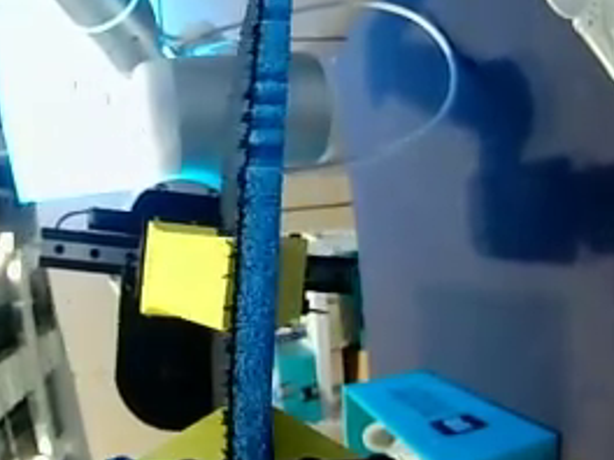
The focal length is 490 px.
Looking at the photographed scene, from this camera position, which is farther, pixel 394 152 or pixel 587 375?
pixel 394 152

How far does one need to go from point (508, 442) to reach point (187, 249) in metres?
0.451

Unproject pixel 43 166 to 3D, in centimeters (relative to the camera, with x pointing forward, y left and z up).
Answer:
(162.9, 97.4, 23.8)

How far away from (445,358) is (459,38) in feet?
1.471

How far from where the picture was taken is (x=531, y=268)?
0.486m

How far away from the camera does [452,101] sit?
613 mm

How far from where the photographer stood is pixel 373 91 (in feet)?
2.925

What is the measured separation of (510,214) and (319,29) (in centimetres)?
187.2

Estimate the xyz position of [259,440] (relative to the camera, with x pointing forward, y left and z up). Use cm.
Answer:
(7.3, 0.7, -3.4)

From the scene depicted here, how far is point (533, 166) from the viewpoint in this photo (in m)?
0.465

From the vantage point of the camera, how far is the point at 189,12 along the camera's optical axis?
80.04 inches

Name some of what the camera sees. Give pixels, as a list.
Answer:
- insole [256,238]

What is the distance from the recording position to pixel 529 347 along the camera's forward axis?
493mm

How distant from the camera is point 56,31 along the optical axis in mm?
1420

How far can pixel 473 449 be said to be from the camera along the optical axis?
444mm

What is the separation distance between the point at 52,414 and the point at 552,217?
226.33 inches

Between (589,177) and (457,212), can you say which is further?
(457,212)

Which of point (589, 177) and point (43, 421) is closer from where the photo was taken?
point (589, 177)
